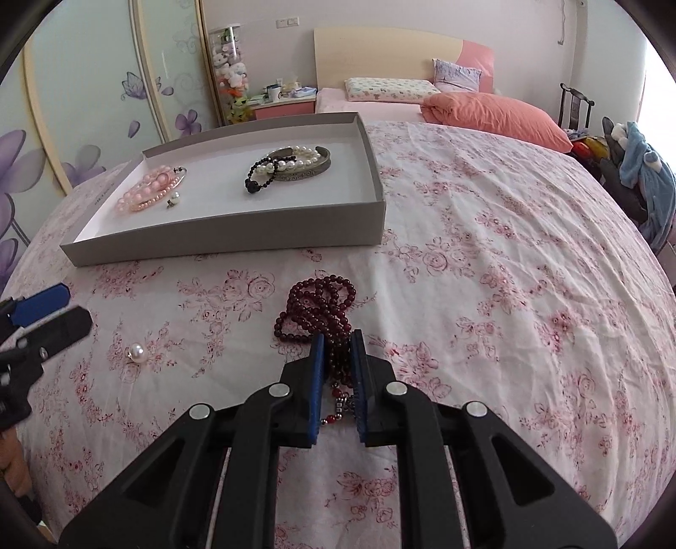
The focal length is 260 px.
[INFO] the point at x=138, y=262 distance from lens: 6.9 inches.
[INFO] depth gap the point at x=226, y=240 vs the point at x=301, y=381: 3.0 inches.
[INFO] depth at the point at x=451, y=361: 4.7 inches.
[INFO] direct distance the point at x=451, y=361–the point at x=224, y=319: 5.0 inches.
[INFO] depth reading for the point at x=358, y=253: 6.7 inches.
[INFO] camera-to-point at x=224, y=319 distance: 5.6 inches.
[INFO] depth of the point at x=355, y=51: 56.6 inches.
